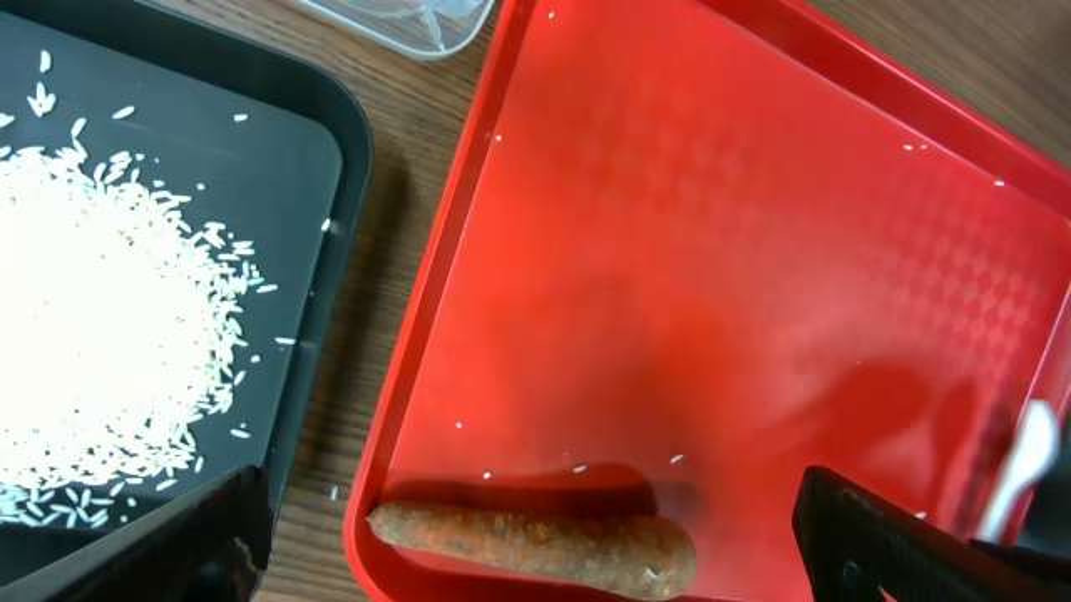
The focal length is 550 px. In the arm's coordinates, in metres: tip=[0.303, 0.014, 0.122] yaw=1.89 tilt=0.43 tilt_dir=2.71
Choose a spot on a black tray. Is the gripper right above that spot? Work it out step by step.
Black tray: at (280, 166)
Spot straight below the gripper: (435, 339)
Offset right in the image ≈ -0.055 m
Offset up in the image ≈ 0.068 m
Image right, in the arm's axes = (cos(yaw), sin(yaw)) = (cos(1.89), sin(1.89)) = (-0.314, 0.949)
Image up, in the arm's axes = (-sin(yaw), cos(yaw)) = (-0.949, -0.314)
Move = offset right · image right + offset up · image up = -0.055 · (-0.314, 0.949) + 0.068 · (-0.949, -0.314) = (-0.047, -0.074) m
New position = tip + move = (0.303, 0.014) + (-0.047, -0.074) = (0.256, -0.060) m
Distance to move = √((-0.047)² + (-0.074)²) = 0.088 m
Lined up (within 0.02 m)? 0.088 ≥ 0.02, so no
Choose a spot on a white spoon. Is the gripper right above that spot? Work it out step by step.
White spoon: at (1035, 448)
Spot straight below the gripper: (435, 339)
Offset right in the image ≈ 0.375 m
Offset up in the image ≈ -0.092 m
Image right, in the arm's axes = (cos(yaw), sin(yaw)) = (cos(1.89), sin(1.89)) = (-0.314, 0.949)
Image up, in the arm's axes = (-sin(yaw), cos(yaw)) = (-0.949, -0.314)
Move = offset right · image right + offset up · image up = 0.375 · (-0.314, 0.949) + (-0.092) · (-0.949, -0.314) = (-0.030, 0.385) m
New position = tip + move = (0.303, 0.014) + (-0.030, 0.385) = (0.273, 0.399) m
Distance to move = √((-0.030)² + 0.385²) = 0.386 m
Lined up (within 0.02 m)? 0.386 ≥ 0.02, so no
